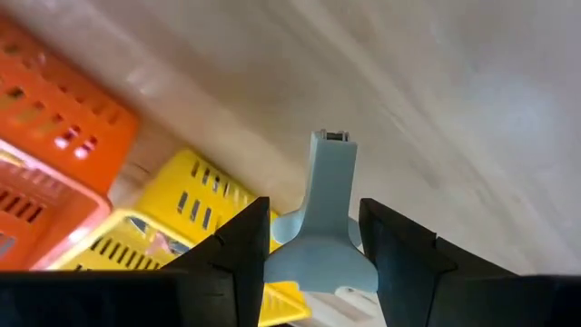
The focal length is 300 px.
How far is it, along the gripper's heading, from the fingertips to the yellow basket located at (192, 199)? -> 30 mm
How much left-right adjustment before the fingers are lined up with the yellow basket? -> left by 58 mm
